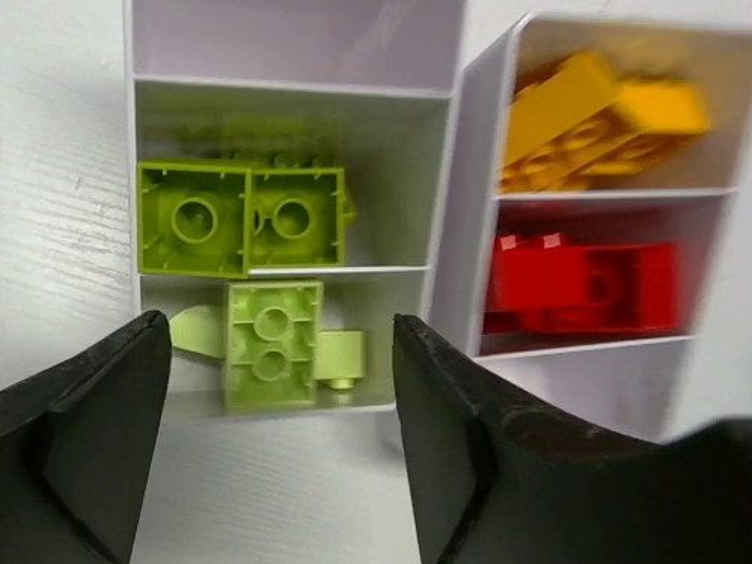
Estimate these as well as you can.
What left-right shift would put the TCP in line with the white container at column 615, row 382? Round it. Reply in plain English.
It's 14 centimeters to the right.
Say whether the green brick at column 193, row 201 is less than 3 centimeters from the pincer tips. True or false?
false
How far ahead along the tool axis is the white container at column 615, row 382 from the TCP? Round it. Reply in plain English.
Around 4 centimeters forward.
